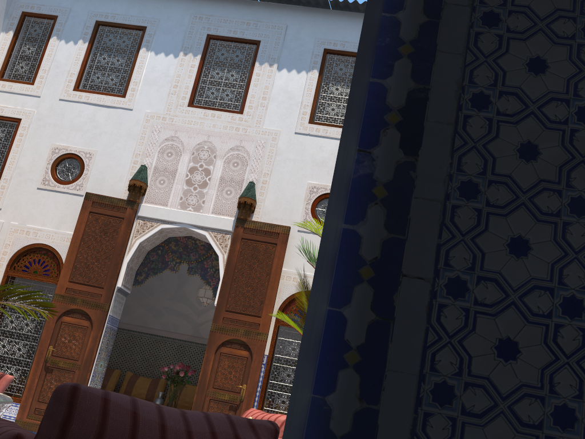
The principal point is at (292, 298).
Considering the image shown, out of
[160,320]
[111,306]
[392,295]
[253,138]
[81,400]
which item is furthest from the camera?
[160,320]

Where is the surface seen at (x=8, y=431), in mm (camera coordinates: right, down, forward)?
(-639, 298, 1124)

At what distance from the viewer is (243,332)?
492cm

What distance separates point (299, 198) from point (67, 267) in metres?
2.51

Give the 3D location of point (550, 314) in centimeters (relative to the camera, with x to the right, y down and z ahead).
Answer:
(14, 1, 26)

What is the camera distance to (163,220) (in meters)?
5.32

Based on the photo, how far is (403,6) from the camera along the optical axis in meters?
0.31

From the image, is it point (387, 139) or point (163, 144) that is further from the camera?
point (163, 144)

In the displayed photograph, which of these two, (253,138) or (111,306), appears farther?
(253,138)

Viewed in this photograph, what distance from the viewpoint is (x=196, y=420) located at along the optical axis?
3.63 ft

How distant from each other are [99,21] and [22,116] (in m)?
1.48

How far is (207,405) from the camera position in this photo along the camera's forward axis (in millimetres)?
4789

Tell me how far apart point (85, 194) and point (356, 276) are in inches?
222

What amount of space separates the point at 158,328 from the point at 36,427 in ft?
9.17

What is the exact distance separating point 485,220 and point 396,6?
151 mm

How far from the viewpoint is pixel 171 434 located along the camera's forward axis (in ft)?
3.36

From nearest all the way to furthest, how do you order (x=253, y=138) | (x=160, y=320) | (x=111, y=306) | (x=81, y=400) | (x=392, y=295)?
(x=392, y=295) → (x=81, y=400) → (x=111, y=306) → (x=253, y=138) → (x=160, y=320)

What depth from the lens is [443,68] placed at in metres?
0.30

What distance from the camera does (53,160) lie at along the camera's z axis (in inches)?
220

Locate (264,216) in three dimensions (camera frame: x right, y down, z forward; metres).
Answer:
(-0.30, -0.87, 5.27)

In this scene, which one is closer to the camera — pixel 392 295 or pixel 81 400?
pixel 392 295

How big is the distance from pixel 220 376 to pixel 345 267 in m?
4.70

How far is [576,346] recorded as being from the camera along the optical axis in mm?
259
